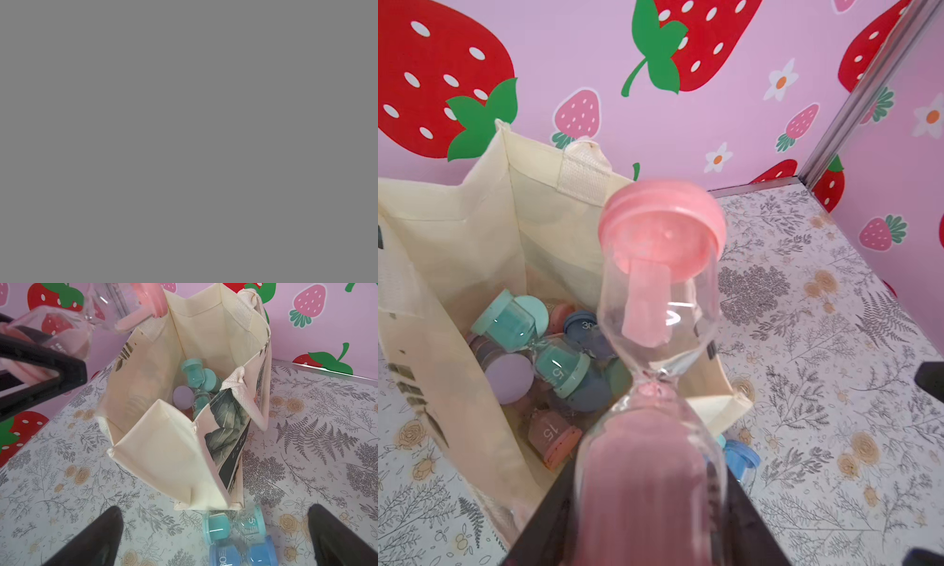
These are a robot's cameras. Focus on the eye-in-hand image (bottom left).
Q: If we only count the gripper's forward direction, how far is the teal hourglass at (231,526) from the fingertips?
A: About 6.0 in, forward only.
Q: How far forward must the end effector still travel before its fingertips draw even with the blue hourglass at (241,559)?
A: Approx. 4.4 in.
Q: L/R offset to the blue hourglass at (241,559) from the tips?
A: Around 1.7 in to the right.
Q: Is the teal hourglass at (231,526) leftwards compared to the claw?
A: no
